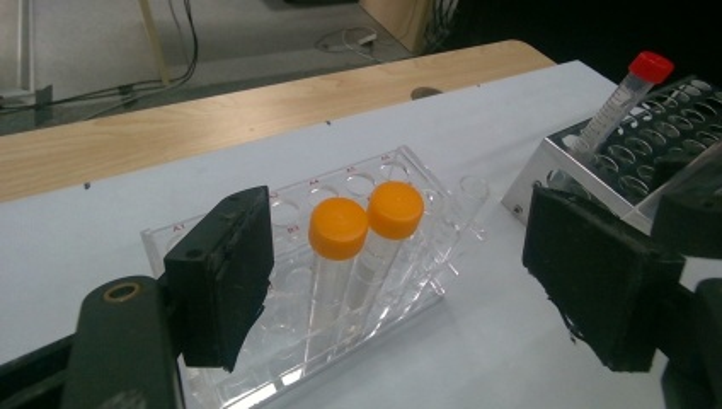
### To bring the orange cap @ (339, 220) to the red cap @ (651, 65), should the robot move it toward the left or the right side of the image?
right

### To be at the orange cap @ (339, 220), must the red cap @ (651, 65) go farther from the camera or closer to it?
closer

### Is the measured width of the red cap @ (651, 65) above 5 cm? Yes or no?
no

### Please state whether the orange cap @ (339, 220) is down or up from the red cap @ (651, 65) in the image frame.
down

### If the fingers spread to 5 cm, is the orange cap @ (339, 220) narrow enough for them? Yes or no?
yes

